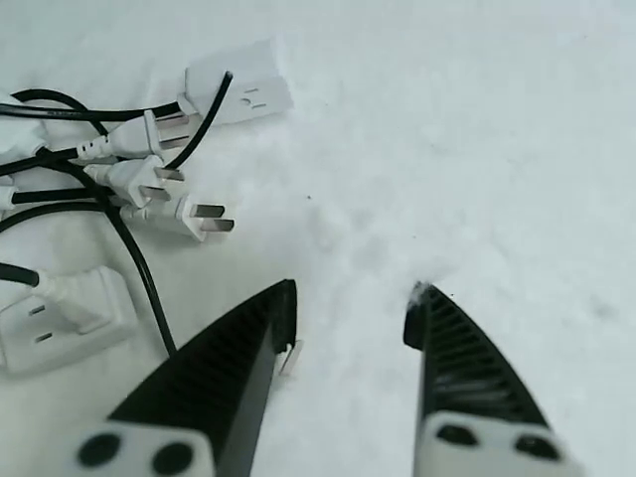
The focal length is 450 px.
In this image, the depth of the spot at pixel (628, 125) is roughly 8.8 inches.
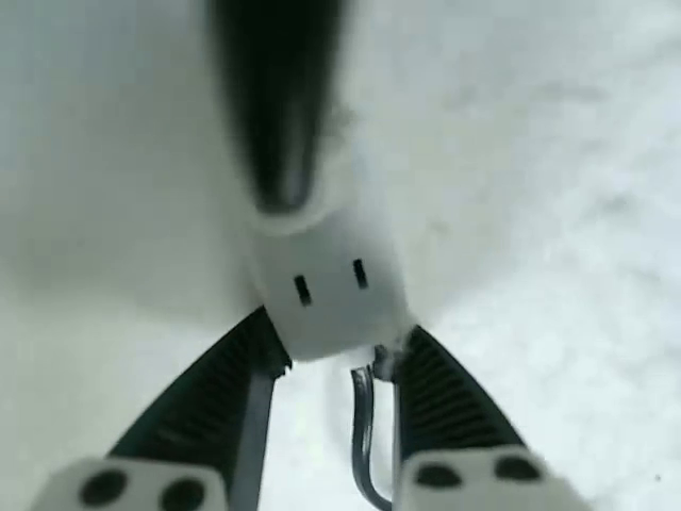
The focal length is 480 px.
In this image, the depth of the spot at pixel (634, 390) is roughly 5.5 inches.
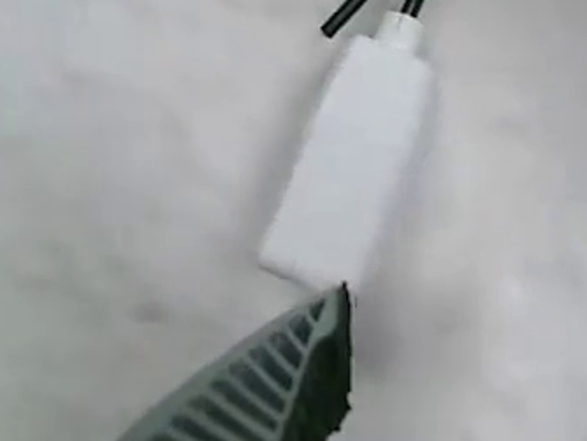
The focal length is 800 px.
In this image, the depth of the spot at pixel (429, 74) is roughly 6.2 inches.
